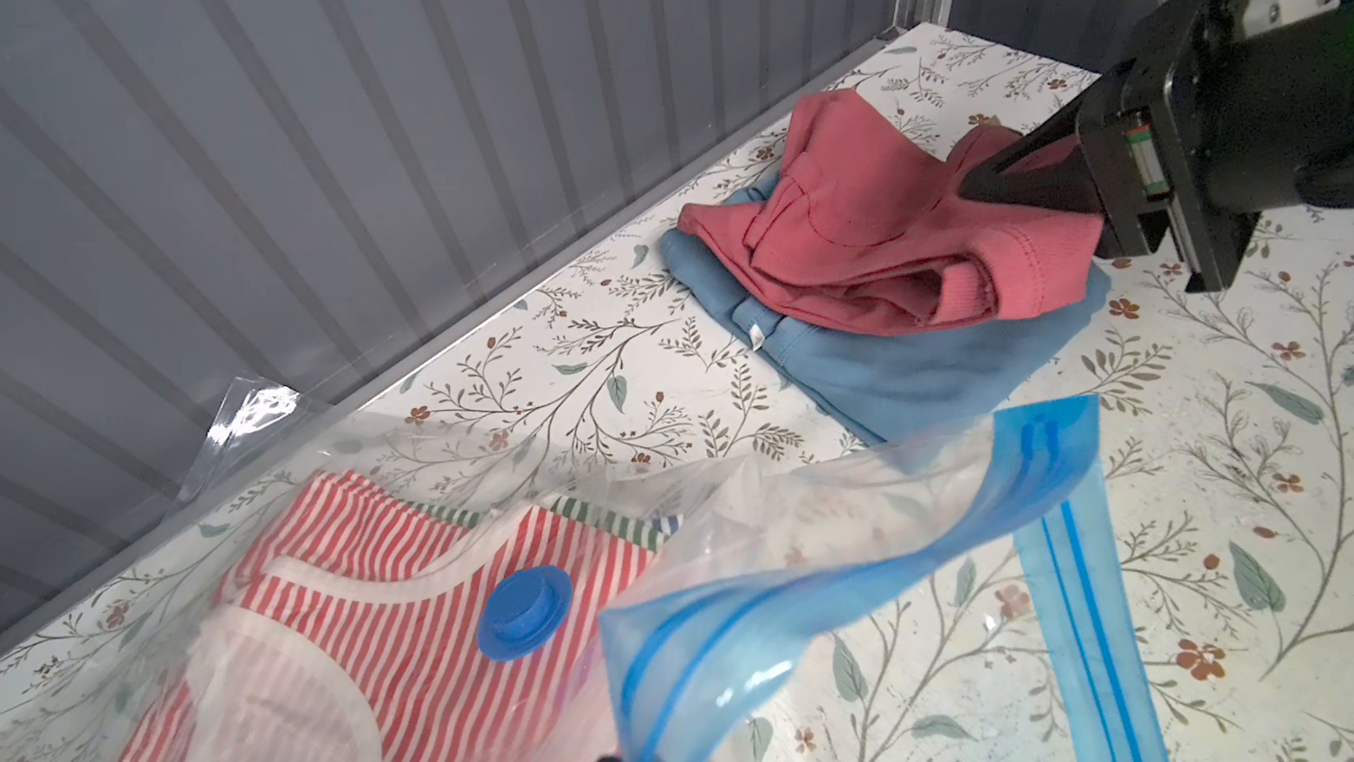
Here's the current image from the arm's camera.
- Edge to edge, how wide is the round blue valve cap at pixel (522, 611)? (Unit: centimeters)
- 3.8 centimeters.
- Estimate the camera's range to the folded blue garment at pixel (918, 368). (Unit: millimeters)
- 350 millimeters.
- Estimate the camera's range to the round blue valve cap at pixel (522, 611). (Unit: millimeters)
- 299 millimeters.
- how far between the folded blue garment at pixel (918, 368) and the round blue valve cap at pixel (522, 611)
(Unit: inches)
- 10.4 inches.
